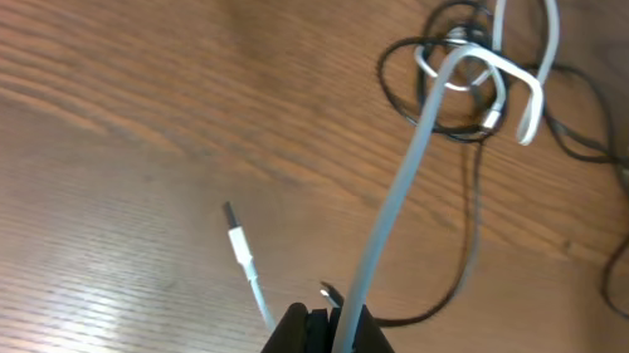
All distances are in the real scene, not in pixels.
Now find how far pixel <58, 279> is from pixel <155, 47>.
Roughly 19.5 centimeters.
What is the depth value of pixel <211, 239>?
34.8 centimeters.
As seen in the photo, which lies farther from the camera: pixel <58, 279> or pixel <584, 50>?
I think pixel <584, 50>.
